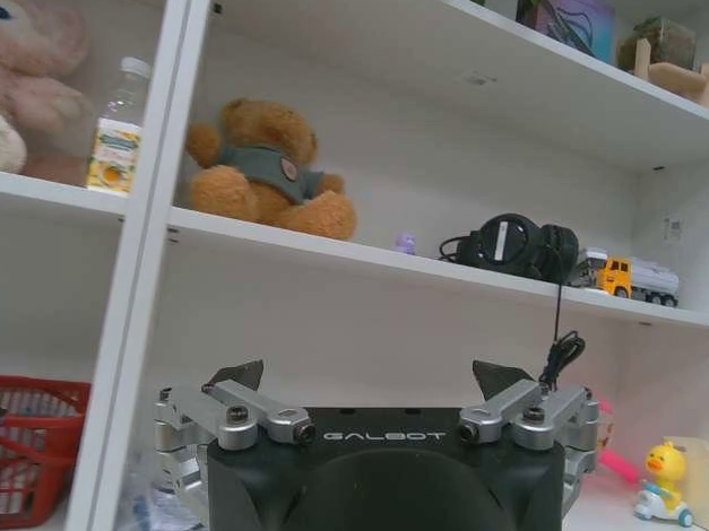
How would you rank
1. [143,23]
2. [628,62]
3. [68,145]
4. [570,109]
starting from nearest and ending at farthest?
[68,145], [143,23], [570,109], [628,62]

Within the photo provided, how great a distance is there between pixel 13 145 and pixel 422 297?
624mm

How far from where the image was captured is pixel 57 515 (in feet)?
1.556

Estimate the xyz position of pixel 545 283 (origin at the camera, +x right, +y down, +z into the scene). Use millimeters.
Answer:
(261, 24, 607)

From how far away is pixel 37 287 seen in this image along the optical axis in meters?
0.587

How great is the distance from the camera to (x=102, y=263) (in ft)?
2.022

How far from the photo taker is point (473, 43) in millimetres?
637

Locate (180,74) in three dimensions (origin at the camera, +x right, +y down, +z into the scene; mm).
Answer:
(-175, -193, 440)

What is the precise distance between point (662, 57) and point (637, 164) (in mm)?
219

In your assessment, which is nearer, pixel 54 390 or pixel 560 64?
pixel 54 390

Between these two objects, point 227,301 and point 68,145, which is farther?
point 227,301

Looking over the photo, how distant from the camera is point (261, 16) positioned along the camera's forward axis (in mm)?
640

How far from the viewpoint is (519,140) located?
90.2cm

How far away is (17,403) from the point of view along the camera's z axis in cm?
56.4

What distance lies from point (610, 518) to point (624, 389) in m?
0.344

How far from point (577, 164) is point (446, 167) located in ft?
1.095

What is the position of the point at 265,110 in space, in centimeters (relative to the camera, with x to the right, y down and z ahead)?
(-12.3, -21.5, 60.8)

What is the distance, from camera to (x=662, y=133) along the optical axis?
82.0cm

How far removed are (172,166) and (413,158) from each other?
482mm

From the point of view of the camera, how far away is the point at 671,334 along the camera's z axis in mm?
902

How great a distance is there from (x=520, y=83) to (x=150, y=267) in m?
0.629

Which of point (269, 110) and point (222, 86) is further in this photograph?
point (222, 86)

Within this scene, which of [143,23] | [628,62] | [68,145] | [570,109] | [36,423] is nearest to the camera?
[36,423]
